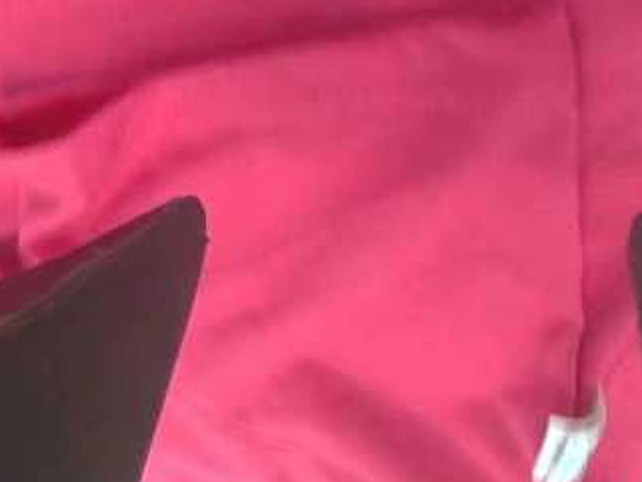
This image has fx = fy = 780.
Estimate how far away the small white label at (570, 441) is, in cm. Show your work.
Real size ≈ 1.7 cm
Endpoints: (544, 430), (592, 451)
Size in the image = √((592 - 544)² + (451 - 430)²) = 52 px
Depth = focal length · real size / size in the image = 780 · 1.7 / 52 = 25.5 cm
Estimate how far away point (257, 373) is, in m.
0.239
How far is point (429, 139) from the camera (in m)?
0.189
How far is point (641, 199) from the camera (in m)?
0.193
